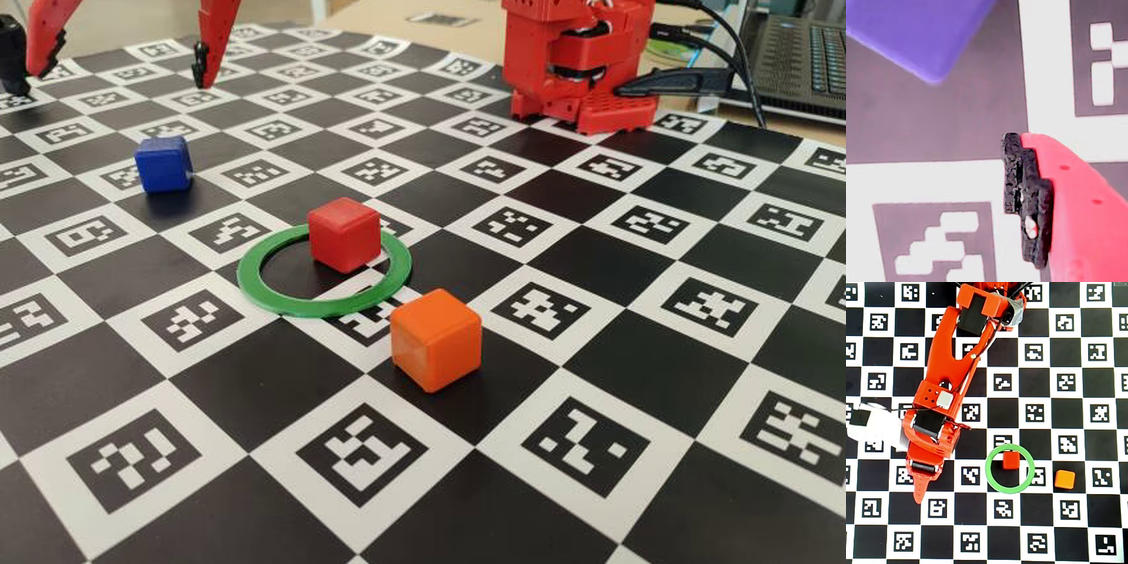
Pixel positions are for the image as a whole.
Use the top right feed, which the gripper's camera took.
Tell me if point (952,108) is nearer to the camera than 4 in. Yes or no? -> No
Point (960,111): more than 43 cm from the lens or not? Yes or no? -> No
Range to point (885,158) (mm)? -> Roughly 238 mm
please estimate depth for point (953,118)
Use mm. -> Roughly 225 mm
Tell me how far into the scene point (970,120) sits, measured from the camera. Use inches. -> Roughly 9 in
